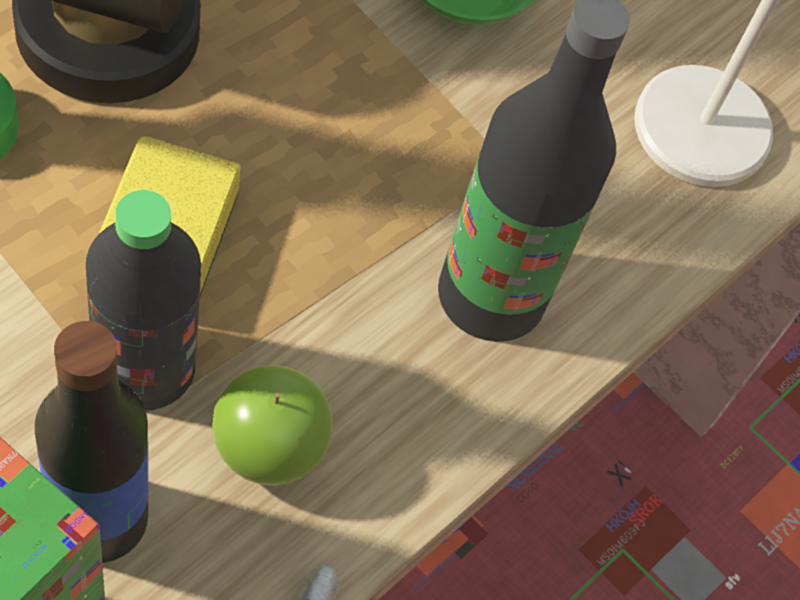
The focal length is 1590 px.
Okay, the bottle @ (147, 297) versus the surface at (59, 62): which one's closer to the camera? -> It looks like the bottle @ (147, 297) is nearer.
Let me know the depth of the surface at (514, 172). A rough figure will do. -> Approximately 91 centimetres.
Estimate how far from the lens the surface at (191, 370) is. A rough figure will do. -> I'd say 100 centimetres.
Find out if the surface at (661, 188) is farther than 200 centimetres from the camera
Answer yes or no. -> no
Which of the surface at (83, 175) and the surface at (8, 494) is at the greater distance from the camera? -> The farther one is the surface at (83, 175).
what depth is the surface at (168, 146) at
A rough figure will do. -> 106 centimetres from the camera.
If I drew a straight line from the surface at (8, 494) to the surface at (191, 370), how long would it be? A rough figure will do. -> They're about 26 centimetres apart.
